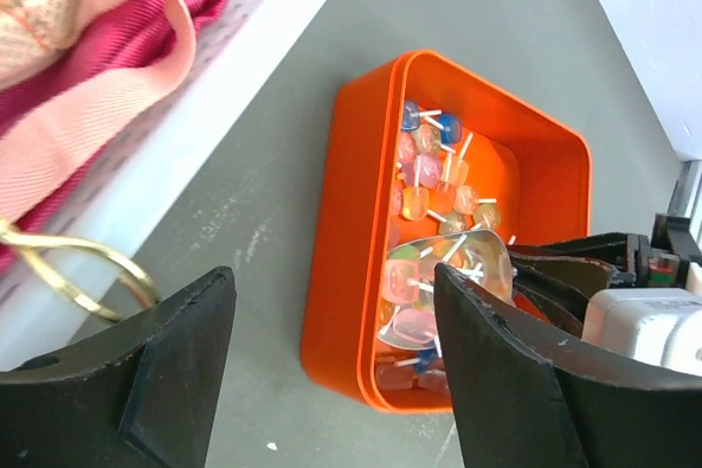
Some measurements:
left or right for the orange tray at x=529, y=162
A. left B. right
B. right
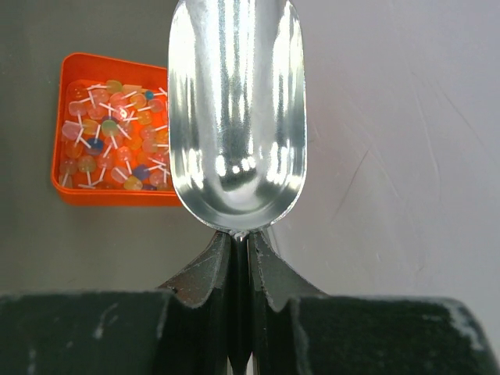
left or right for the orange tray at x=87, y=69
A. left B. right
A. left
